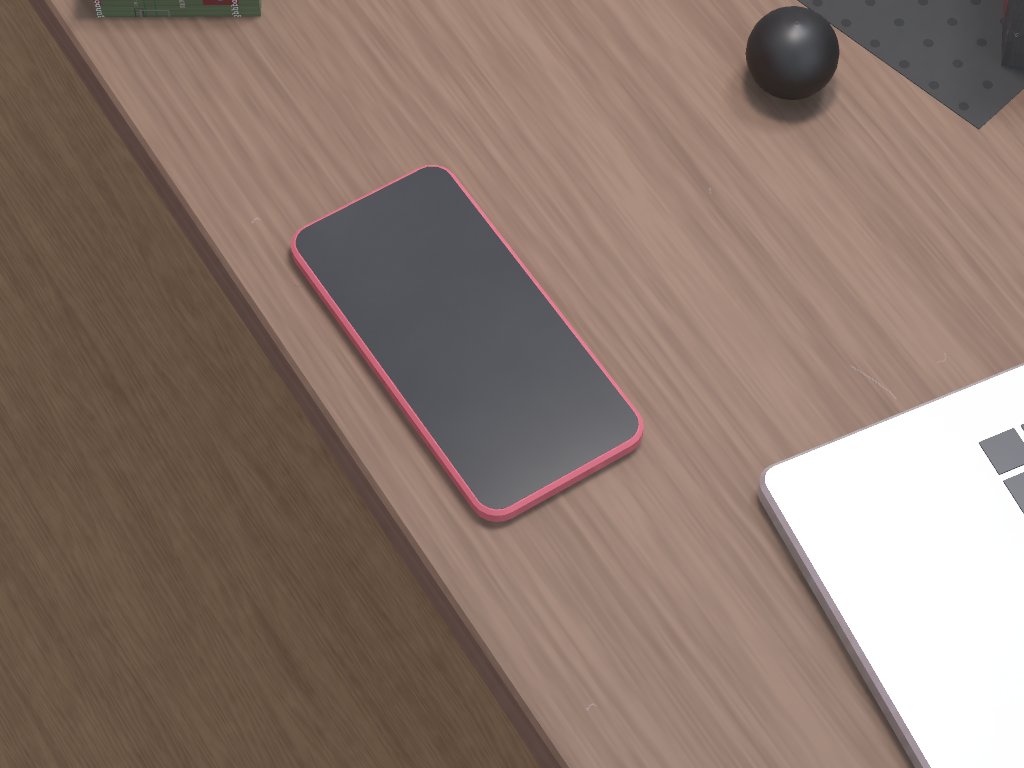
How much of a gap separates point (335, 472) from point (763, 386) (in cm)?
91.0

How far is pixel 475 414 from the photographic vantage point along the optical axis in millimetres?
1038

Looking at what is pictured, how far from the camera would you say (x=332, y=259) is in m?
1.077

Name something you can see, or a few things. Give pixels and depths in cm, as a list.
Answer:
- phone [467,342]: 105.6 cm

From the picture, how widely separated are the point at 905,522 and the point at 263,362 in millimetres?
1034

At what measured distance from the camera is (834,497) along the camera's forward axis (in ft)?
3.331

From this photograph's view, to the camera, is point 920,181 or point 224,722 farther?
point 224,722

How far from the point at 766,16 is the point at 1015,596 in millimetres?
278

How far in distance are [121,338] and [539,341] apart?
987 millimetres

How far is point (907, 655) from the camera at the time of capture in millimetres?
980

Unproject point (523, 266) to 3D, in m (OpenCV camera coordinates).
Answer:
(0.005, -0.048, 1.077)

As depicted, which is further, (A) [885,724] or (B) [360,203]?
(B) [360,203]

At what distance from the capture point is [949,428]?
1.032m

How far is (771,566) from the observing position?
101.3cm

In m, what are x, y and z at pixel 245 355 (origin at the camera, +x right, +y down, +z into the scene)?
(-0.202, -0.022, 1.987)

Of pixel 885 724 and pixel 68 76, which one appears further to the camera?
pixel 68 76

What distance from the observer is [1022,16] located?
1.112m

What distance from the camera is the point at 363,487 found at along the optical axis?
1047 mm
